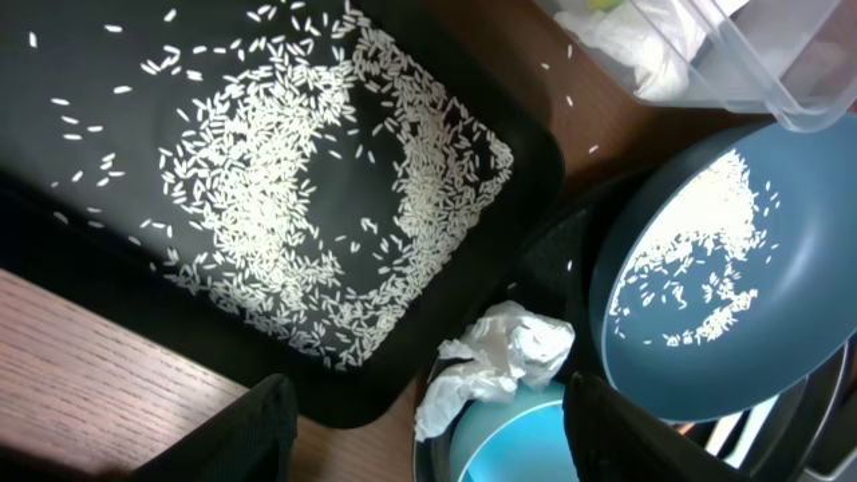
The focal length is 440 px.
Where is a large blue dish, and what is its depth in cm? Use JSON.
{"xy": [694, 382], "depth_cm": 30.4}
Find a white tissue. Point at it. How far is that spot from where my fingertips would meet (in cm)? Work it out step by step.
Where the fingertips would meet: pixel (427, 397), depth ≈ 9.5 cm
White tissue: pixel (516, 343), depth ≈ 24.4 cm
Forward = object depth - fingertip depth = 24.4 - 9.5 = 14.9 cm
Right of the fingertips ≈ 4.8 cm
Down from the fingertips ≈ 2.2 cm
Total distance = √(forward² + right² + down²) = √(14.9² + 4.8² + 2.2²) = 15.8 cm
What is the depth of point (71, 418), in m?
0.229
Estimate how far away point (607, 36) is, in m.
0.221
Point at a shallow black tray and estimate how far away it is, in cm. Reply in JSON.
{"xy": [82, 261], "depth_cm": 19.7}
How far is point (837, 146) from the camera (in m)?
0.243
